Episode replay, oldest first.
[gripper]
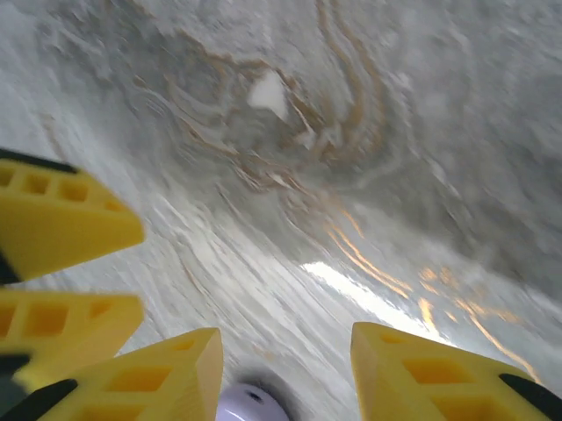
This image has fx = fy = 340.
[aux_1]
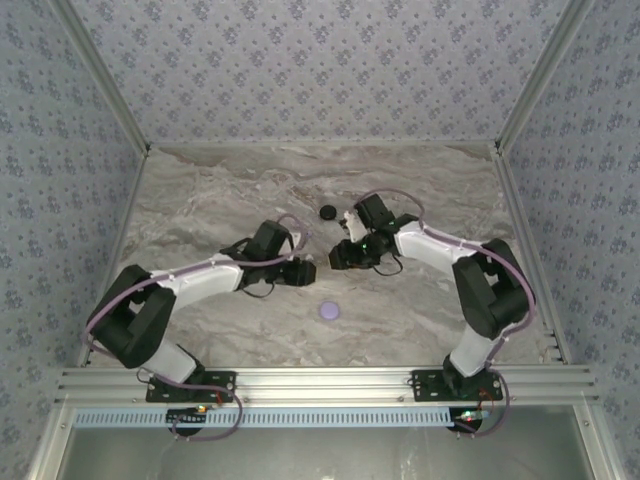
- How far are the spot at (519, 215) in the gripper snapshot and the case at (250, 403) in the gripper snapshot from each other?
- The distance is about 146 mm.
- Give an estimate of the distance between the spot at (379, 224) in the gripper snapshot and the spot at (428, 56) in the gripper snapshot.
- Looks like 60 mm.
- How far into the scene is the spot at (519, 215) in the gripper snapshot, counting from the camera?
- Close to 106 mm.
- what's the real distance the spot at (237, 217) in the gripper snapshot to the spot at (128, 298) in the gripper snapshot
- Roughly 68 mm.
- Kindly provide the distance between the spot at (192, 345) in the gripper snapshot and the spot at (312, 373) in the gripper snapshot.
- Close to 100 mm.
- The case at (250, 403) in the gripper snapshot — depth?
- Looks like 171 mm.
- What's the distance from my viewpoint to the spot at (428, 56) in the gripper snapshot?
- The camera is 113 mm from the spot at (428, 56) in the gripper snapshot.
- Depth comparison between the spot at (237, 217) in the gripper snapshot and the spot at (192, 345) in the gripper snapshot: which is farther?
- The spot at (237, 217) in the gripper snapshot is farther.
